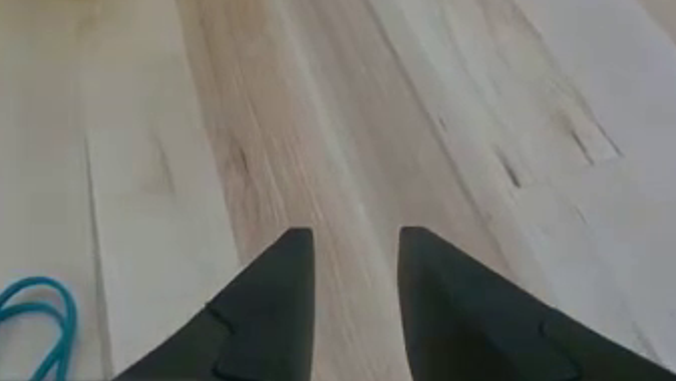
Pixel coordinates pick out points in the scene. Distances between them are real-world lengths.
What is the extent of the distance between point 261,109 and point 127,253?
0.232 ft

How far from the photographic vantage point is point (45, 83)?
25.1cm

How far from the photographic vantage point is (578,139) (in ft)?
0.746

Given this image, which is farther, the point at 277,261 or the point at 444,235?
the point at 444,235

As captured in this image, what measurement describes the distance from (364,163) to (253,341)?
161 mm

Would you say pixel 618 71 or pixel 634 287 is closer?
pixel 634 287

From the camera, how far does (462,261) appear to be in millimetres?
94

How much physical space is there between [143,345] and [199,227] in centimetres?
4.1

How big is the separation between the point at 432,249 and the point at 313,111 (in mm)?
147

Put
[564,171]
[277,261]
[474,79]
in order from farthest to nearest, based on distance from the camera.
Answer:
1. [474,79]
2. [564,171]
3. [277,261]

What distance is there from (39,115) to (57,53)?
0.032 meters

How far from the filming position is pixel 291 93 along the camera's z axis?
0.798 ft

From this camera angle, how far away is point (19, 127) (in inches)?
9.47

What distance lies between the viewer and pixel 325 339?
7.71 inches

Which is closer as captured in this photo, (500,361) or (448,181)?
(500,361)

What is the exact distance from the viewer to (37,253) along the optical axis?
0.701ft

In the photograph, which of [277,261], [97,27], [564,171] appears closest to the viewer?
[277,261]

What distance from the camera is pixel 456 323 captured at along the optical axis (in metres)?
0.081

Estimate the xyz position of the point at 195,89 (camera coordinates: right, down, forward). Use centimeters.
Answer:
(-5.5, -3.9, 24.7)

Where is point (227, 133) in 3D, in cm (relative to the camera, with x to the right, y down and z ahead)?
(-4.0, -2.1, 23.5)

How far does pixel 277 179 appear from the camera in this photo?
0.224 m

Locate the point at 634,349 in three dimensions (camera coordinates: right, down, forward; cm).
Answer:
(8.3, 4.4, 19.1)

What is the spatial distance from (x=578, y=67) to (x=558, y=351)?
197mm
